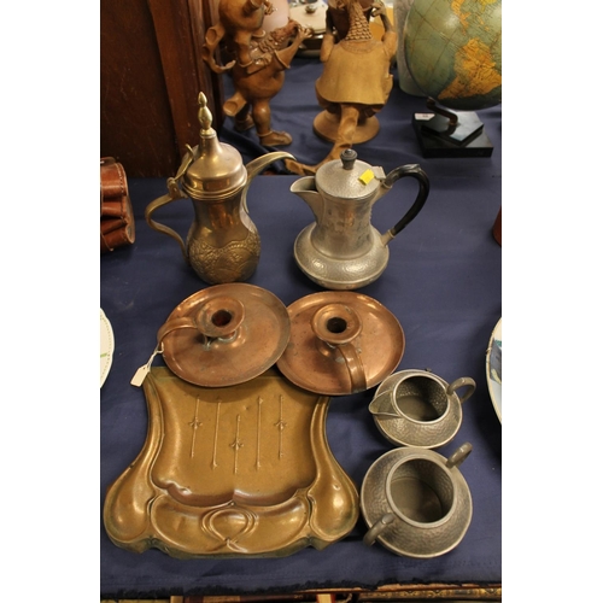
> Set the gripper width for the brass crumb tray located at (232,473): how wide is it?
a) 26 cm b) 15 cm
a) 26 cm
> how far away is the carved wooden figurine located at (258,77) from the camera in this shot
a) 218 cm b) 122 cm c) 69 cm d) 389 cm
b) 122 cm
> distance camera the white plate located at (496,368)
a) 97 cm b) 45 cm
a) 97 cm
> What's the depth of the brass crumb tray located at (232,473) in this frame?
a) 168 cm b) 49 cm c) 91 cm d) 312 cm
c) 91 cm
